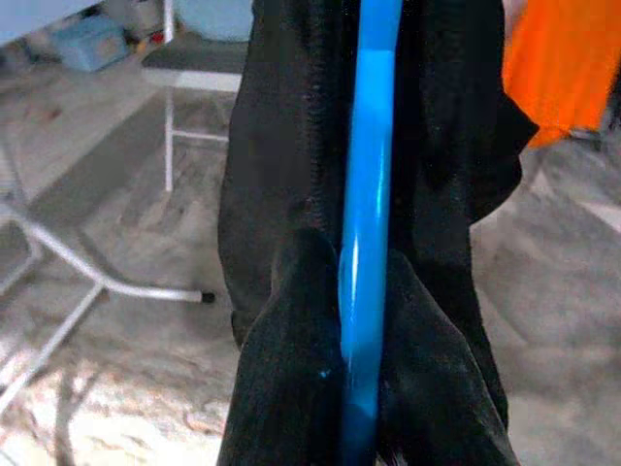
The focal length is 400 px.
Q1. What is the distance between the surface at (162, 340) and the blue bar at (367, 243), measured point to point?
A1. 35.5 inches.

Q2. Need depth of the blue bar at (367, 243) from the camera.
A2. 2.5 inches.

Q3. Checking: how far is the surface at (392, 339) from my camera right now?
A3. 2.5 inches.

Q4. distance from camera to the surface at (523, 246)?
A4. 40.4 inches.

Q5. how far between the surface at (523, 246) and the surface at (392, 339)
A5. 43.4 inches.

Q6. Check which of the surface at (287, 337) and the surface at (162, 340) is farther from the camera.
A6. The surface at (162, 340).

